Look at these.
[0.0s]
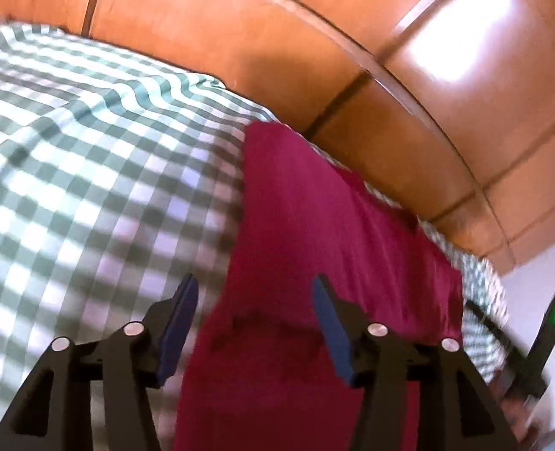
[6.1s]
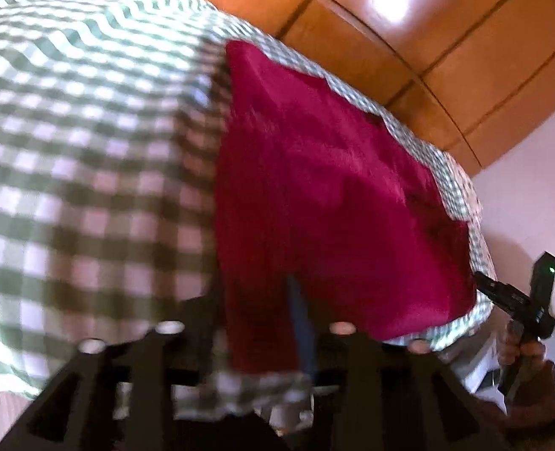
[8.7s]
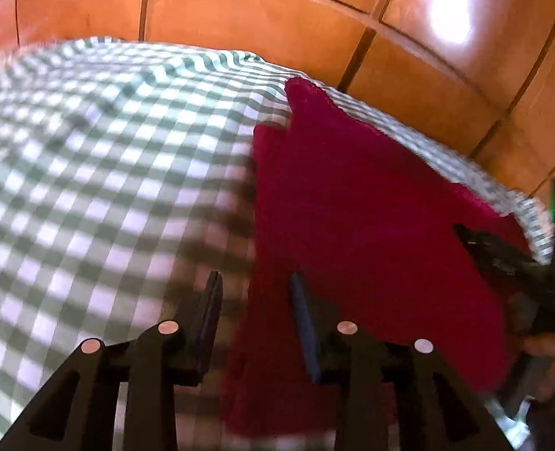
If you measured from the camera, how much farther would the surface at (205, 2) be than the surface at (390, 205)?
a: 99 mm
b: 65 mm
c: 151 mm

a: 99 mm

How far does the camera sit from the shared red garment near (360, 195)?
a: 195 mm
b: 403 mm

a: 195 mm

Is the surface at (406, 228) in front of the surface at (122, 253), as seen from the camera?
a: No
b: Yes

a: No

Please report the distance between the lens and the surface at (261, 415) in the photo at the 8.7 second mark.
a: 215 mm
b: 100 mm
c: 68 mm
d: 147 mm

b: 100 mm

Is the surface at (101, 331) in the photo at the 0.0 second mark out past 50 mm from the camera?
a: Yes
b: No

a: Yes

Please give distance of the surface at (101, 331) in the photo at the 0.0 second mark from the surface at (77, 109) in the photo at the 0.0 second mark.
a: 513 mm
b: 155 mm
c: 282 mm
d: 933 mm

b: 155 mm

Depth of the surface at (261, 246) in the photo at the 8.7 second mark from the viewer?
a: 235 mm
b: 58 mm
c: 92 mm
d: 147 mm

d: 147 mm

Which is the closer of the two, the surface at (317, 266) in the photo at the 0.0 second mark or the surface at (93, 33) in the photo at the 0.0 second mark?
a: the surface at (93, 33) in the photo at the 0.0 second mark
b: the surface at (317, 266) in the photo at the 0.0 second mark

b: the surface at (317, 266) in the photo at the 0.0 second mark

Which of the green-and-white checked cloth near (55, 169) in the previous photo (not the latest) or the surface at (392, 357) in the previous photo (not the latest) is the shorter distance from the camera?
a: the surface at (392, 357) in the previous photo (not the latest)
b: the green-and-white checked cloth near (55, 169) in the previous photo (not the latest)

a: the surface at (392, 357) in the previous photo (not the latest)

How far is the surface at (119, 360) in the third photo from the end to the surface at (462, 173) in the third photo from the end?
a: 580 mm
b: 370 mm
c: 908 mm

a: 580 mm

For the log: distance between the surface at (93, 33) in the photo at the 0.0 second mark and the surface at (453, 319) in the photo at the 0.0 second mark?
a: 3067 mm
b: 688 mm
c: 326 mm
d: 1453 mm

b: 688 mm

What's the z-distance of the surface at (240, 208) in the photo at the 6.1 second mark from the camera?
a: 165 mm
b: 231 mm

a: 165 mm

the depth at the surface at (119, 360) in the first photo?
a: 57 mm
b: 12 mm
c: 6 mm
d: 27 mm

a: 57 mm

